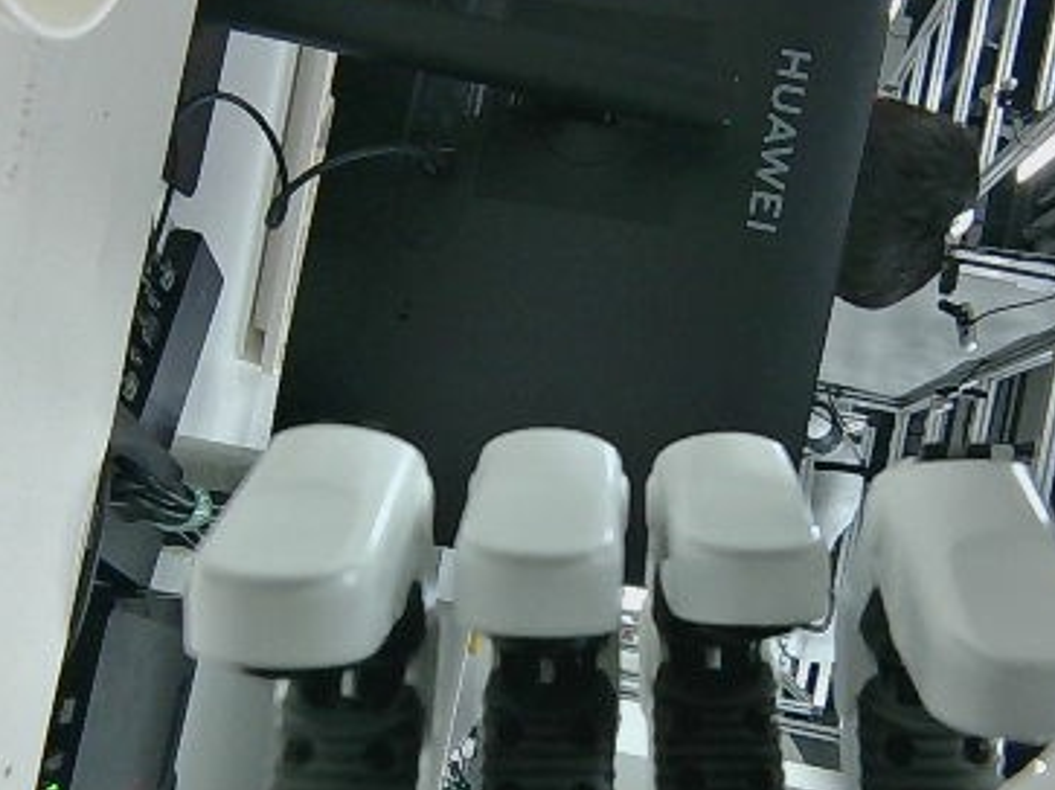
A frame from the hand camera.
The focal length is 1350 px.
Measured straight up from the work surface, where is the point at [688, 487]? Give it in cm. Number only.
26.2
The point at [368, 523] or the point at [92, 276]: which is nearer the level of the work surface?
point at [92, 276]
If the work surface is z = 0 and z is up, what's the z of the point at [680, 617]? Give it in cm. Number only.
26.4
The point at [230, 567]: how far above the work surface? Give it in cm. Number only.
21.7
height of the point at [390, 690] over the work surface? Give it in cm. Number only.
23.3
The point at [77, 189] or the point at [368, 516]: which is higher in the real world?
point at [368, 516]
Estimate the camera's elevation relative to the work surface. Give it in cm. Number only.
25.8
